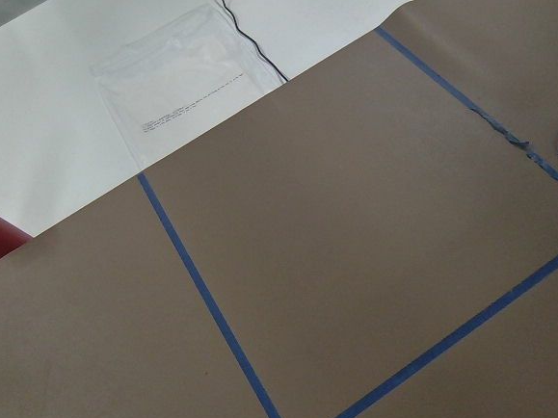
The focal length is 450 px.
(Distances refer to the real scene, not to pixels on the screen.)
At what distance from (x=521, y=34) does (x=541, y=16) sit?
0.042m

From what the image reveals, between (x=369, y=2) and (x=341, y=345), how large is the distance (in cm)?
66.0

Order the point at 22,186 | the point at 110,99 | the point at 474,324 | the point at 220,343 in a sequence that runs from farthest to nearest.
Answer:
the point at 110,99
the point at 22,186
the point at 220,343
the point at 474,324

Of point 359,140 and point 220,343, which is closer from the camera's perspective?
point 220,343

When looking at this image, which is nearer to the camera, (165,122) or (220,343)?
(220,343)

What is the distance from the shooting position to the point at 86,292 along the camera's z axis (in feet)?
1.789

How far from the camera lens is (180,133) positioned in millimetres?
778

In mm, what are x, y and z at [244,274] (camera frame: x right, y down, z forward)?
(-40, 76, 515)

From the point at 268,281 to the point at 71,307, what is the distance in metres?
0.241

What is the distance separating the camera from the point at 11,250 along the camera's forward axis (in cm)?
62.5

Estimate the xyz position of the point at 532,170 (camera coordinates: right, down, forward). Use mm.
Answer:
(289, -43, 506)

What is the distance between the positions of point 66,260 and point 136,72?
1.453ft

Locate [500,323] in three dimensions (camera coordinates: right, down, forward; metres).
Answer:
(0.220, 0.113, 0.438)

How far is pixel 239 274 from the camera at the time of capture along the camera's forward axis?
1.697 feet

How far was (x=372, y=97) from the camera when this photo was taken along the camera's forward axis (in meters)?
0.600

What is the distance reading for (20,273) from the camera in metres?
0.576

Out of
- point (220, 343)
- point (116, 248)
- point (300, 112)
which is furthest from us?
point (300, 112)

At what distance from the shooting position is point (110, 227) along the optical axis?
0.583 m

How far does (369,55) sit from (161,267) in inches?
15.95

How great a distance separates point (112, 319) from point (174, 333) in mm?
82

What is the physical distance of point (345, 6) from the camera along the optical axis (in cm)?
84.9

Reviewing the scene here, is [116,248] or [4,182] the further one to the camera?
[4,182]

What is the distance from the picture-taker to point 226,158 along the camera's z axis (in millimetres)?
599
